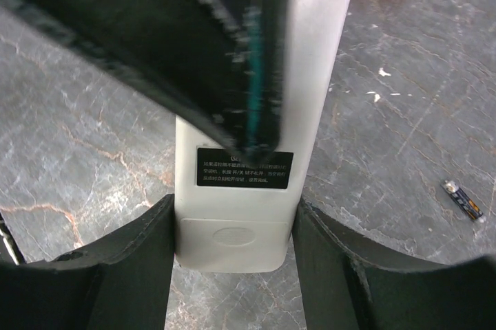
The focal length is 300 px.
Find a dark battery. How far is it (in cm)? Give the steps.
Location: (458, 195)
Opposite edges: (445, 181), (481, 220)
Apparent size = √((481 − 445)² + (220 − 181)²) = 53 px
Actual size ≈ 4.2 cm
Depth = focal length × actual size ÷ apparent size = 300 × 4.2 ÷ 53 = 23.8 cm
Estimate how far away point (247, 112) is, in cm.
7.9
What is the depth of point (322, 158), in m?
0.26
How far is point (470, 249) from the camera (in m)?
0.25
